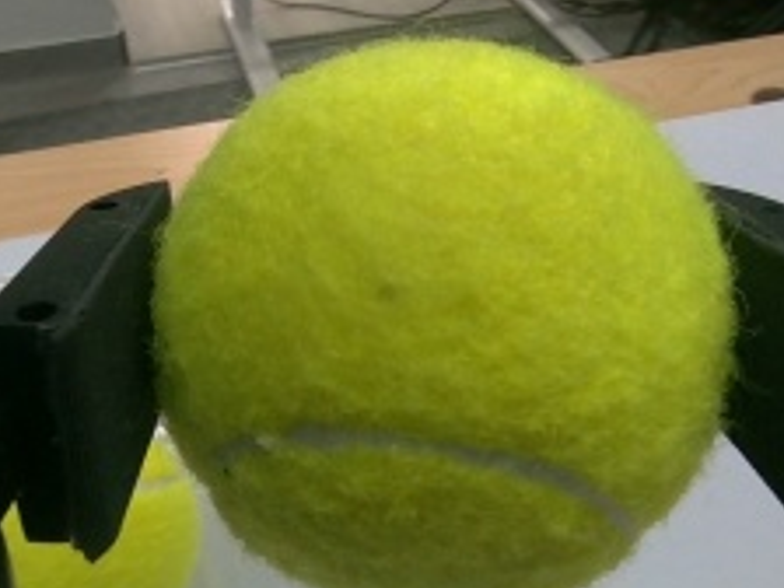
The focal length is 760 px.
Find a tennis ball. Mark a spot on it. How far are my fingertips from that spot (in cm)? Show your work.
Where the fingertips would meet: pixel (411, 268), depth ≈ 10.8 cm
Tennis ball: pixel (442, 316), depth ≈ 5.9 cm
Ahead = object depth − fingertip depth = 5.9 − 10.8 = -4.9 cm
Right of the fingertips ≈ 0.0 cm
Down from the fingertips ≈ 0.6 cm
Distance = √(ahead² + right² + down²) = √((-4.9)² + 0.0² + 0.6²) = 4.9 cm
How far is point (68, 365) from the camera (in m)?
0.071
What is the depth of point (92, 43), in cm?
165.1
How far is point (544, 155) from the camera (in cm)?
6.3
